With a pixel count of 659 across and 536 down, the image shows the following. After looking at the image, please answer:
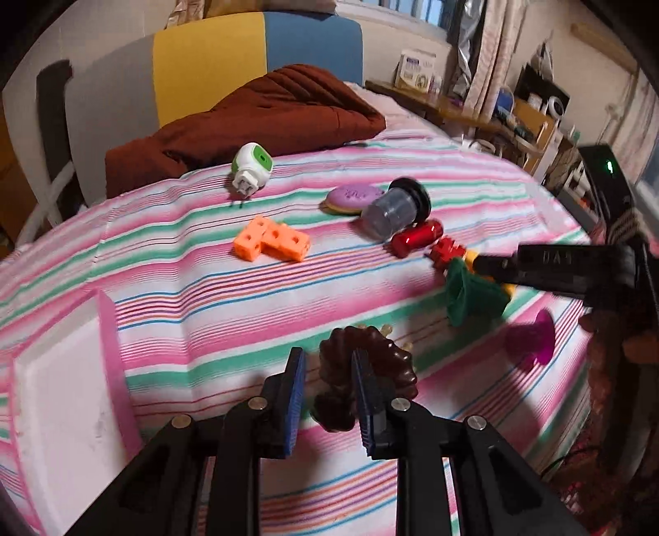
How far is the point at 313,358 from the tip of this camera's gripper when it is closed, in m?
0.05

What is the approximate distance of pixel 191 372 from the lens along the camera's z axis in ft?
0.56

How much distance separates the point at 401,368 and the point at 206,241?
0.22 metres

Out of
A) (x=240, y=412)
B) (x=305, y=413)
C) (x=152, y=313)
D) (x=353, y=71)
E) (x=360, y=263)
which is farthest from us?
(x=353, y=71)

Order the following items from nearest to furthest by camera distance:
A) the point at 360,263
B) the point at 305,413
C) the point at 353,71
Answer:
the point at 305,413
the point at 360,263
the point at 353,71

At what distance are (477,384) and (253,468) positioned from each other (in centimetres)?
19.7

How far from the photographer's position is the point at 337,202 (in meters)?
0.27

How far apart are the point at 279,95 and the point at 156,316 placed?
19.66 inches

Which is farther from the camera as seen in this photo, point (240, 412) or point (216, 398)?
point (216, 398)

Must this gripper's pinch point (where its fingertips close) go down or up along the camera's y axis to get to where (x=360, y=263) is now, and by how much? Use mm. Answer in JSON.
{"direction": "up", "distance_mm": 59}

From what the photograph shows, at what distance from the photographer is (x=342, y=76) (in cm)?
70.5

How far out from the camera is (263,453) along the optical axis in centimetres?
6.1

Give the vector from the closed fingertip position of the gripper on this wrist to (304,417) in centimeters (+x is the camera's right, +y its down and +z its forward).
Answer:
(-1.5, 5.1, 2.2)

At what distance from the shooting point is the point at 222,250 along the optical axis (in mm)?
232

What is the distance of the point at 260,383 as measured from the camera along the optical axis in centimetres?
16.5

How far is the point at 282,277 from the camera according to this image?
221 millimetres

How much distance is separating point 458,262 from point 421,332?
78 millimetres

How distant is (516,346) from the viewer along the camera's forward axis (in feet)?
0.61

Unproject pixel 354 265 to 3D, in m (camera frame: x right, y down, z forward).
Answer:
(0.026, -0.022, 0.239)

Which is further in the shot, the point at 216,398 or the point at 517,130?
the point at 517,130

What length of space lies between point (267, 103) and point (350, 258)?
0.43 m

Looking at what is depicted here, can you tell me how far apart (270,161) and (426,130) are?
462 mm

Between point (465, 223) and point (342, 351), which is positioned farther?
point (465, 223)

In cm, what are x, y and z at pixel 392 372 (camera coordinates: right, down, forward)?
(3.3, 4.2, 12.1)

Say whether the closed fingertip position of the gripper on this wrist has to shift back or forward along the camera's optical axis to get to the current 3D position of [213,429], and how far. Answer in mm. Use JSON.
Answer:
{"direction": "back", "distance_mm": 66}

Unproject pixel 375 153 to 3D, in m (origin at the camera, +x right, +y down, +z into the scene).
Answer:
(0.086, -0.237, 0.394)

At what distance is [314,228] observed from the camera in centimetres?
26.4
